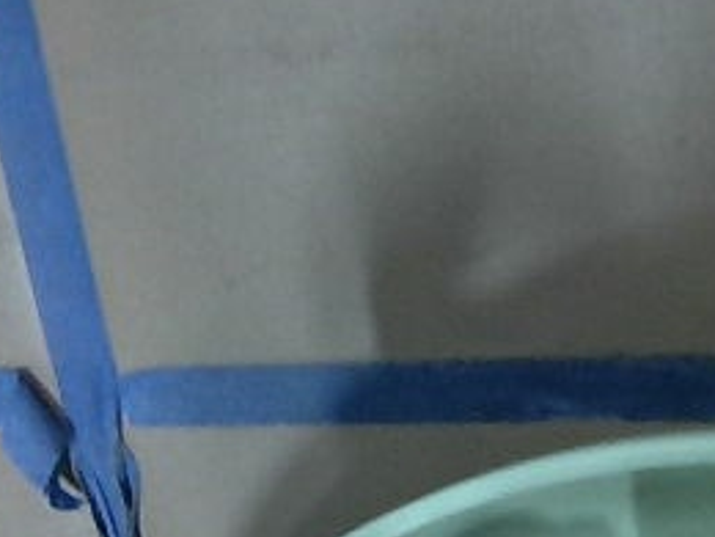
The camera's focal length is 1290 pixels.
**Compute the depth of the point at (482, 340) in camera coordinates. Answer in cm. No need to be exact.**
Roughly 19 cm.

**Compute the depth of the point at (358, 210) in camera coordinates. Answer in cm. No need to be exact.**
Roughly 19 cm.

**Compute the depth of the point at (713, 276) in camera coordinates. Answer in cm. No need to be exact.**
Roughly 18 cm.

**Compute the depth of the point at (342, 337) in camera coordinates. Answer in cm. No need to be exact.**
Roughly 19 cm.

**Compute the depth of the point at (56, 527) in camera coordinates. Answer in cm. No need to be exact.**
Roughly 22 cm.

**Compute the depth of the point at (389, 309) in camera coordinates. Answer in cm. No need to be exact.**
Roughly 19 cm.

